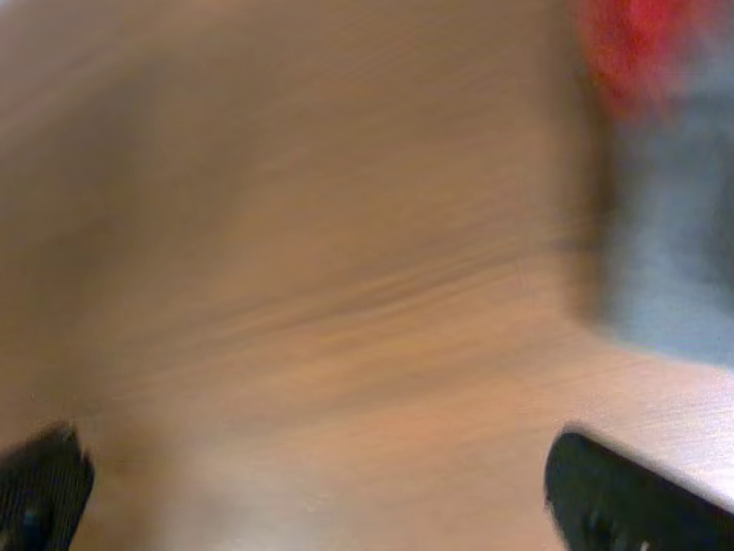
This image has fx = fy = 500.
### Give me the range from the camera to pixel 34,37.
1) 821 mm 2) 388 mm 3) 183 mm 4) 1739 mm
2)

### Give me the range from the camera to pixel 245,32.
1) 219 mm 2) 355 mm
2)

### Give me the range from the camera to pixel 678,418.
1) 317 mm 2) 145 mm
1)

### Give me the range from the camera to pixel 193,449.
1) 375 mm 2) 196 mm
1)

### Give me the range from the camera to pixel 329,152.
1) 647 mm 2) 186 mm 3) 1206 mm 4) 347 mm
4)

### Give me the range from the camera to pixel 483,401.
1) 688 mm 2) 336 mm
2)

